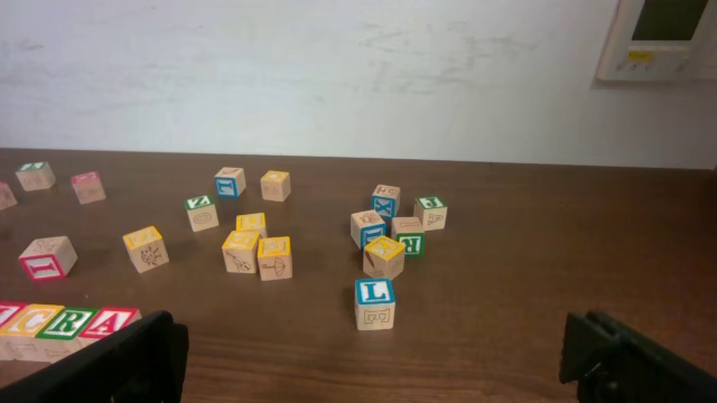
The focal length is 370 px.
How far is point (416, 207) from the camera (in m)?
0.44
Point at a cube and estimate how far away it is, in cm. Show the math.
Position in the image: (374, 298)
Edge pixels: (375, 279), (375, 329)
Size in pixels = 329 - 279 = 50 px
True size ≈ 4.1 cm
Depth = focal length × true size / size in pixels = 370 × 4.1 / 50 = 30.3 cm
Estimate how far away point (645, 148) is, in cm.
59.4
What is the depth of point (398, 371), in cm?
27.3
